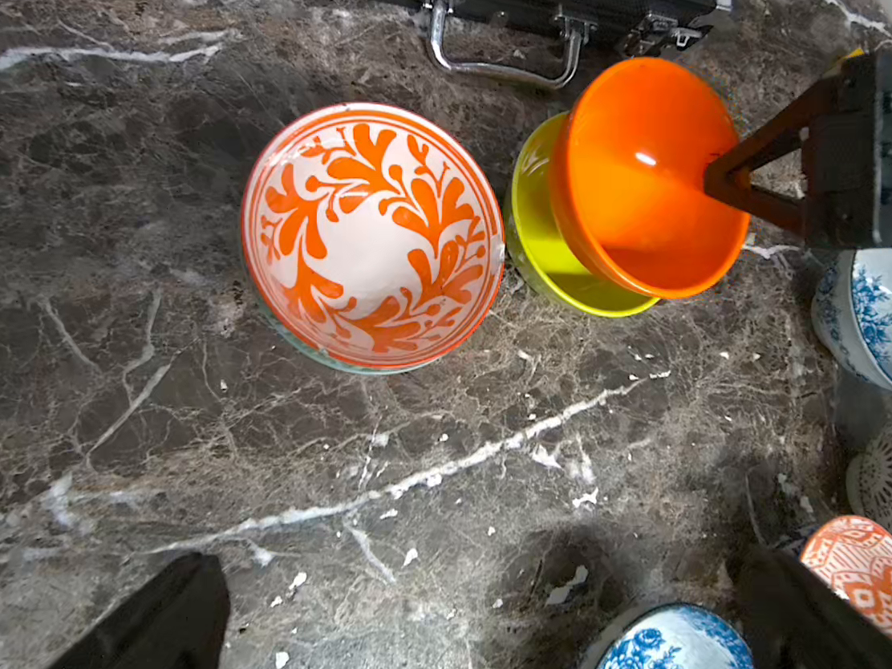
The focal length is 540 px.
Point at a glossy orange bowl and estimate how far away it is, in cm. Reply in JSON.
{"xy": [649, 234], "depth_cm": 30.7}
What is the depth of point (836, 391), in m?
0.410
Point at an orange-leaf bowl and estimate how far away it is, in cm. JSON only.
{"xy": [370, 214], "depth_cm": 27.6}
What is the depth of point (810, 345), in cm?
40.9
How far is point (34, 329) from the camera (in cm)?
23.7
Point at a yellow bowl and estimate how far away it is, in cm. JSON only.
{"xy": [557, 277], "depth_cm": 29.8}
